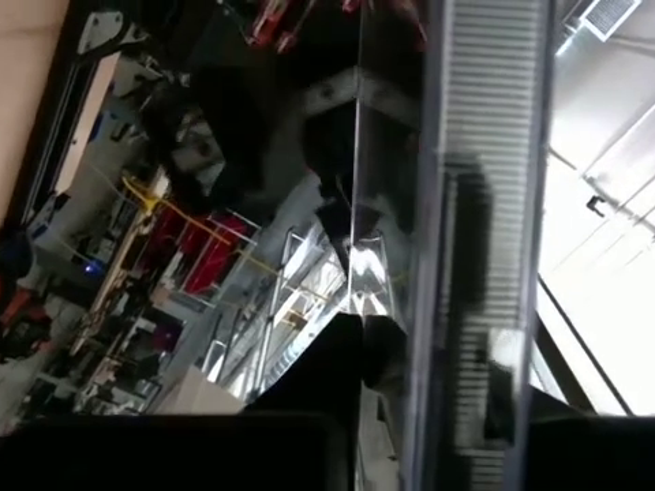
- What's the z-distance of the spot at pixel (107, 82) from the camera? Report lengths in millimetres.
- ~670 mm
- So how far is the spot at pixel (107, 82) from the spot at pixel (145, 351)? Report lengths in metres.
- ~4.000 m
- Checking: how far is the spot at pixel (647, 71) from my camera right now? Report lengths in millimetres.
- ~2822 mm
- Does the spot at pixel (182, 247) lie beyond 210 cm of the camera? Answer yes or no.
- Yes
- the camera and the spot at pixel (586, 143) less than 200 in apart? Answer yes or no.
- Yes
